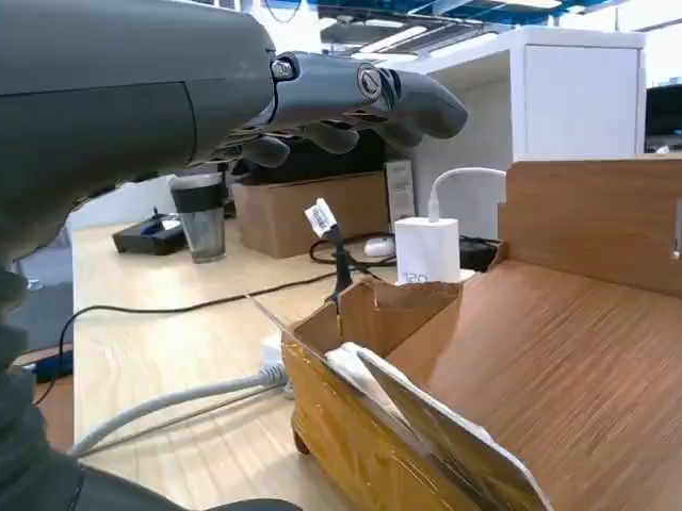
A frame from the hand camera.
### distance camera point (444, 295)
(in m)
Roughly 0.26 m.

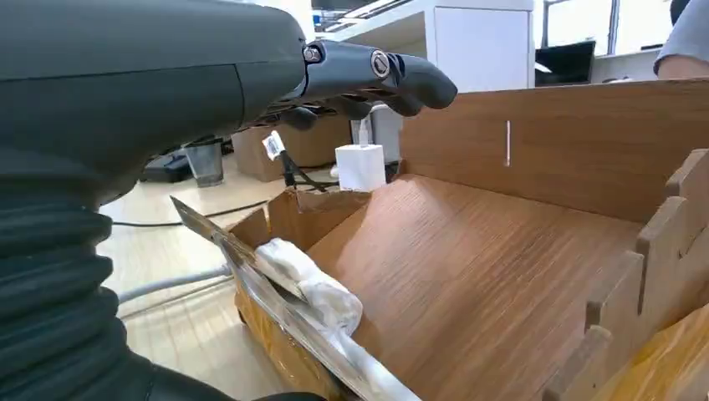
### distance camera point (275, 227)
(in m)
Roughly 0.25 m.

